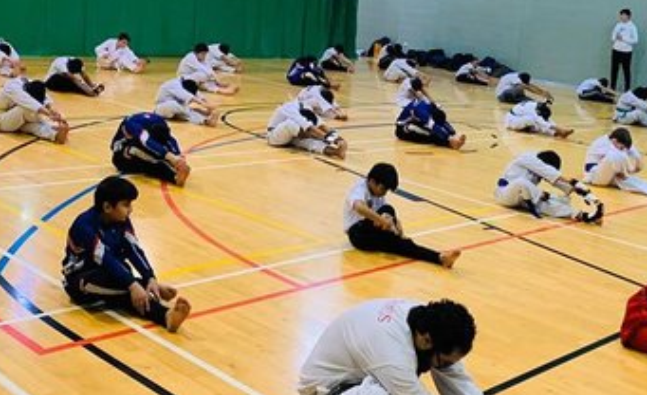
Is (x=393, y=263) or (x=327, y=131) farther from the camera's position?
(x=327, y=131)

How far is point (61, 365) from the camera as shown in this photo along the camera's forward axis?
6.03 meters

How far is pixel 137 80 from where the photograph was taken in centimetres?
2165

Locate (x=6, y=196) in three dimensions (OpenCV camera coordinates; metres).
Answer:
(-3.21, -0.01, 10.17)

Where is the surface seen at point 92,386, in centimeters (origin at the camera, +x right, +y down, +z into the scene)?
(-133, 109, 576)

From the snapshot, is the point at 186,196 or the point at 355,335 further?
the point at 186,196

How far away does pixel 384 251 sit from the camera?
29.9ft

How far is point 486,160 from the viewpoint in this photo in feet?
48.3

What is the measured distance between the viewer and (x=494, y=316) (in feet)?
24.8

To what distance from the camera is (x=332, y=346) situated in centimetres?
510

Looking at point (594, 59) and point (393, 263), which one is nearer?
point (393, 263)

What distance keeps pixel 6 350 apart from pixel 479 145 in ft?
36.5

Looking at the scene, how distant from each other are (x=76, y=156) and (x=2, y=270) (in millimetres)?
4984

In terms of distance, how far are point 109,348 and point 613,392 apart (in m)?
3.25

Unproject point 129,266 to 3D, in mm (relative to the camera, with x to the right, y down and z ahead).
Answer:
(-1376, 492, 7098)

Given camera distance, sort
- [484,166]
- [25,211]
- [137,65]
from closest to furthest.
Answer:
[25,211], [484,166], [137,65]

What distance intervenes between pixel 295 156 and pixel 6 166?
13.0 ft

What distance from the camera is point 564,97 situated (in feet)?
84.3

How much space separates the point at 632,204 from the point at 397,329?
8437mm

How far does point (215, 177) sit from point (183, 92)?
14.7ft

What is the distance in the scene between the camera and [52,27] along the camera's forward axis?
2431 cm

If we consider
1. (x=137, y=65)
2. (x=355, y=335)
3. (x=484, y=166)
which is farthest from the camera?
(x=137, y=65)

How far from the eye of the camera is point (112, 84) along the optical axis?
20.6 m
